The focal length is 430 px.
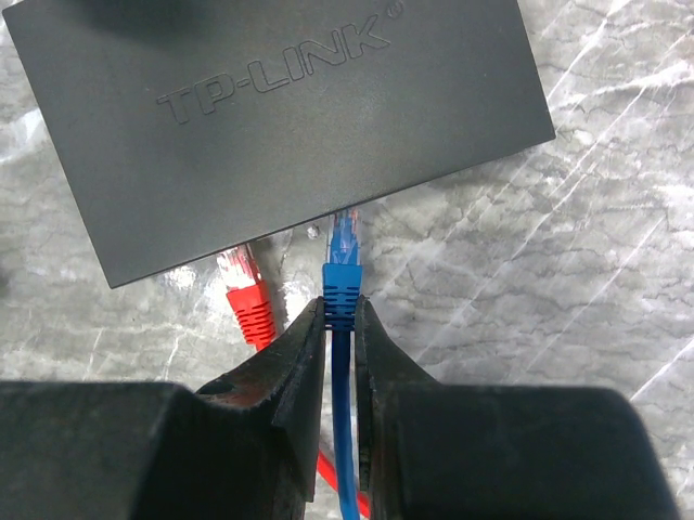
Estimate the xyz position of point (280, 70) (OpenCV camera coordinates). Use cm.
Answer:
(-2.4, -6.1, 13.8)

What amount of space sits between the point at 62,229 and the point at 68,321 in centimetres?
3.9

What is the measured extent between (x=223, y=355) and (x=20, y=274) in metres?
0.094

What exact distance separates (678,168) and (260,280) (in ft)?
0.529

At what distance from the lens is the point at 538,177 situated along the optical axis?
158 millimetres

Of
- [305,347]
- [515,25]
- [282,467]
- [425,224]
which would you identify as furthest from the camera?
[425,224]

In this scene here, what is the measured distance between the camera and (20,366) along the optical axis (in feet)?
0.605

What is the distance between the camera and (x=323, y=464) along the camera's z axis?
0.569 feet

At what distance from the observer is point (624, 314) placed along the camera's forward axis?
16.2 cm

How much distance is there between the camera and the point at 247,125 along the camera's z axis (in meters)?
0.141

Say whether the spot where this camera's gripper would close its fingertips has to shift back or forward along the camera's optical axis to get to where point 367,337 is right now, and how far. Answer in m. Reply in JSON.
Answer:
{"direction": "back", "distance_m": 0.045}

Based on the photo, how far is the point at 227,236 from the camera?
0.478 ft

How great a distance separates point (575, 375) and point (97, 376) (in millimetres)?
198

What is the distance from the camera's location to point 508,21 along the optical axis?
0.429 ft

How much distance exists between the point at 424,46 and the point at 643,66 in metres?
0.083

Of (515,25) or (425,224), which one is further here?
(425,224)

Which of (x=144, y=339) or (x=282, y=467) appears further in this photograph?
(x=144, y=339)

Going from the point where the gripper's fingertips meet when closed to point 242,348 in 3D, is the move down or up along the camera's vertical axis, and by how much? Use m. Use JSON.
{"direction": "down", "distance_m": 0.019}

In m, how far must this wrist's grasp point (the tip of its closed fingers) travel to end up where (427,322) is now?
0.039

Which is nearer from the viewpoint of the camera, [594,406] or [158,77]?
[594,406]

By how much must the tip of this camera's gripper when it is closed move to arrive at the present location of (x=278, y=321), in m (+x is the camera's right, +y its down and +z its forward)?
(-0.026, 0.007, 0.023)

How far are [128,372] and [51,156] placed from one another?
0.310 feet

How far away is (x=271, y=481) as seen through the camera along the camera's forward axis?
0.065 m

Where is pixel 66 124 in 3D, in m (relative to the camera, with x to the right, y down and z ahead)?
(-0.098, -0.046, 0.144)

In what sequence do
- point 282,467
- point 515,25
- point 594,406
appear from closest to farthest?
1. point 594,406
2. point 282,467
3. point 515,25

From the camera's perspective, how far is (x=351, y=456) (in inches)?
5.76

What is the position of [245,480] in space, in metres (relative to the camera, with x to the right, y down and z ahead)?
(-0.015, 0.030, 0.057)
